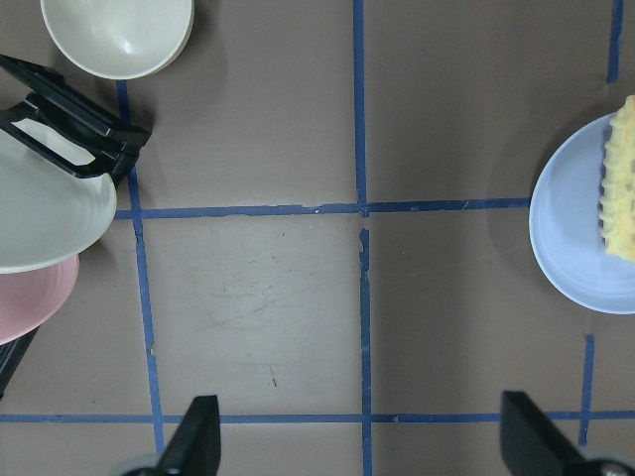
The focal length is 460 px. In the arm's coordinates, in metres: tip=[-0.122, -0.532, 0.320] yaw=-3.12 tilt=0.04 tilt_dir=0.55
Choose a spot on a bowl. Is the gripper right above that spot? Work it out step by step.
Bowl: at (115, 39)
Going straight down, the gripper lands at: (346, 251)
Error right in the image ≈ -0.223 m
Error up in the image ≈ 0.220 m
Image right, in the arm's axes = (cos(yaw), sin(yaw)) = (cos(-3.12), sin(-3.12)) = (-1.000, -0.022)
Image up, in the arm's axes = (-sin(yaw), cos(yaw)) = (0.022, -1.000)
Move = error right · image right + error up · image up = -0.223 · (-1.000, -0.022) + 0.220 · (0.022, -1.000) = (0.228, -0.215) m
Target = tip + move = (-0.122, -0.532) + (0.228, -0.215) = (0.106, -0.747) m
Distance to move = √(0.228² + (-0.215)²) = 0.313 m
Lined up (within 0.02 m)? 0.313 ≥ 0.02, so no
